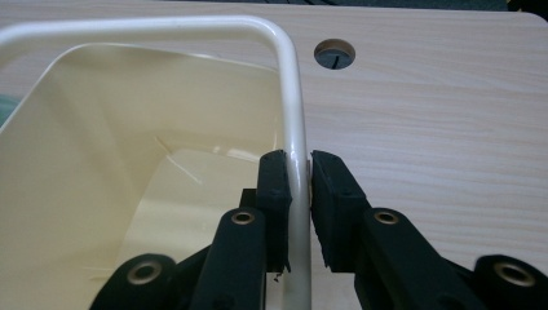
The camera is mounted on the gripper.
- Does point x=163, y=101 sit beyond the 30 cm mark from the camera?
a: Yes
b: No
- b
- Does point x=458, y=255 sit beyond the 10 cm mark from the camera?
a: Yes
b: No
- a
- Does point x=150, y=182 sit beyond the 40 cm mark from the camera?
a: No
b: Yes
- a
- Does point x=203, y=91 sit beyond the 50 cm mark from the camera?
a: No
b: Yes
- a
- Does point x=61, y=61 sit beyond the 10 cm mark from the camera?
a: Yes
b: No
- a
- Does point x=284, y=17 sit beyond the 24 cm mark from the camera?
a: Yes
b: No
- a
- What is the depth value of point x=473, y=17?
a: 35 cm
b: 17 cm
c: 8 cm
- a
